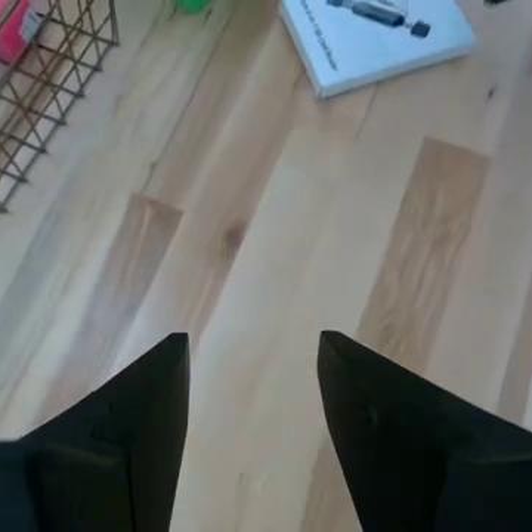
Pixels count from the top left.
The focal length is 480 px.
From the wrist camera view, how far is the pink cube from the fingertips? That's about 33.2 cm.
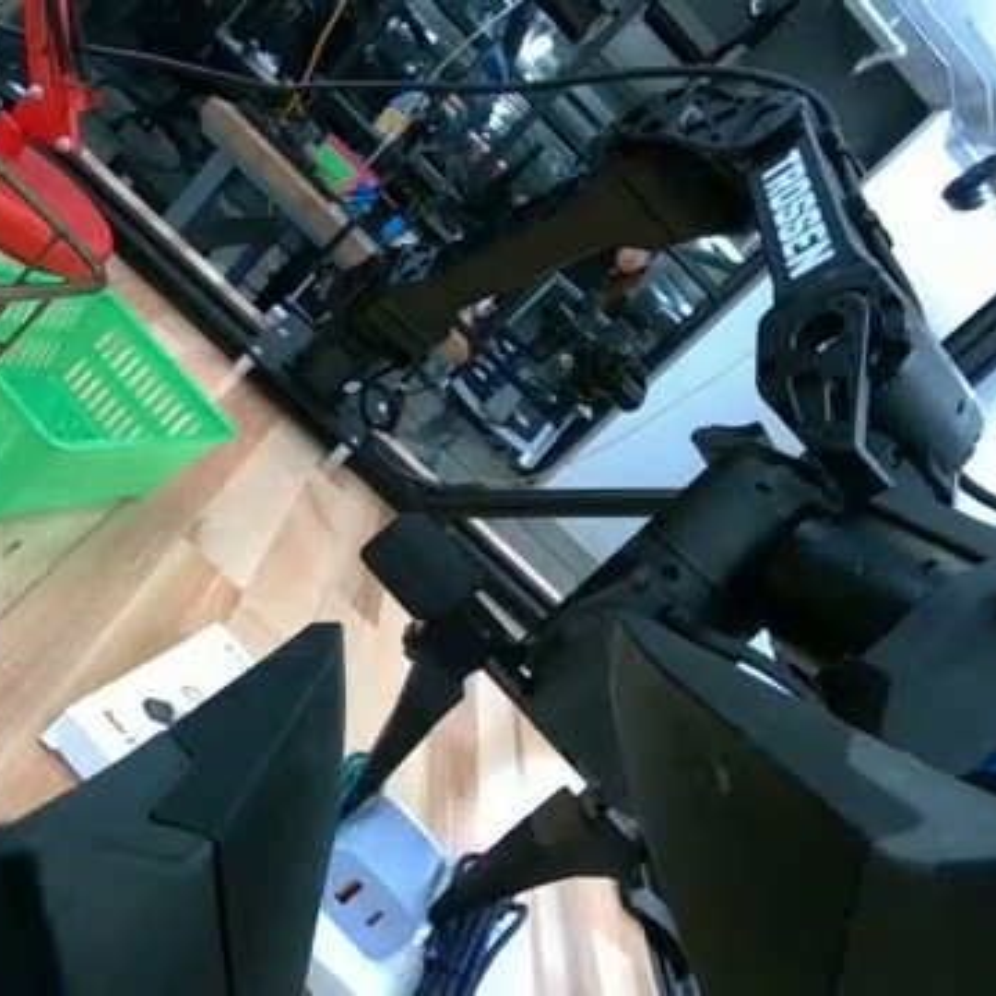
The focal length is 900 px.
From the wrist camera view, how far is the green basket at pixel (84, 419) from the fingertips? That's about 41.8 cm.
